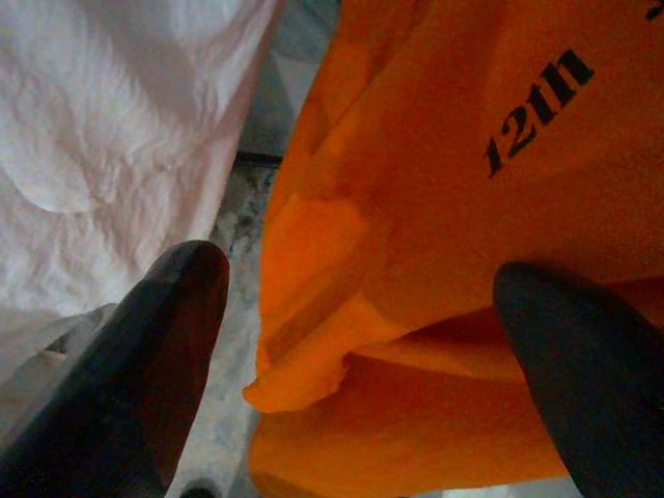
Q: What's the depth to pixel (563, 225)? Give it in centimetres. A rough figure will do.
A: I'd say 9 cm.
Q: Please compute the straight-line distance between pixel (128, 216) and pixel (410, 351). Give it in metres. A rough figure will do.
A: That's roughly 0.19 m.
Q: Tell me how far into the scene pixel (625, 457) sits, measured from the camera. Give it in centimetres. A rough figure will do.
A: Maybe 6 cm.
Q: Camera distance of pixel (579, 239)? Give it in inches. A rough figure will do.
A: 4 in from the camera.
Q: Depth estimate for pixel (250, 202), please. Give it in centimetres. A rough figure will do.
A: It's roughly 76 cm from the lens.
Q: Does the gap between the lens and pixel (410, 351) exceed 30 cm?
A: Nope.
